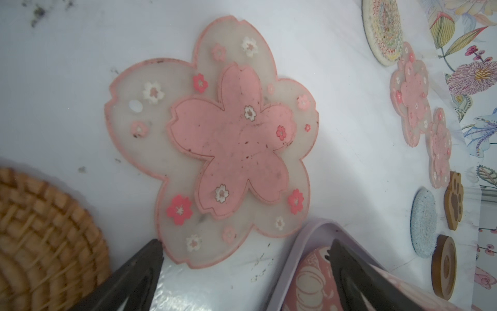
<question>Tell me whether the pink cup at (309,282) sits left of the fingers. Return a boolean.</question>
<answer>false</answer>
<question>The rattan coaster at (40,242) is the target. How far do I shift sideways and vertically to align in mm? Reply in plain English.</question>
<answer>Just 84 mm to the left and 24 mm up.</answer>
<question>Looking through the wrist camera, do I go up or down to face the pink cup at (309,282) head-on? Reply in plain English.</question>
<answer>Needs to go down.</answer>
<question>How far does the arm still need to advance before the fingertips are even with the pink cup at (309,282) in mm? Reply in plain English.</question>
<answer>Approximately 10 mm.</answer>
